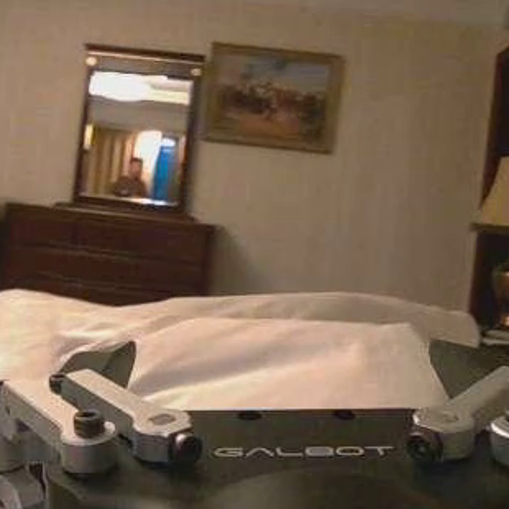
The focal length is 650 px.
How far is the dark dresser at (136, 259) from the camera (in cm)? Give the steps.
True span: about 108.9 cm
Edge pixels: (4, 247), (209, 266)
Apparent span = sqrt((209 - 4)^2 + (266 - 247)^2) = 206 px
Depth = focal length * true span / apparent span = 650 * 108.9 / 206 = 343.6 cm
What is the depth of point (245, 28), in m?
3.876
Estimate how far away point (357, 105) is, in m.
3.862
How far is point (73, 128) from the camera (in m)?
3.879
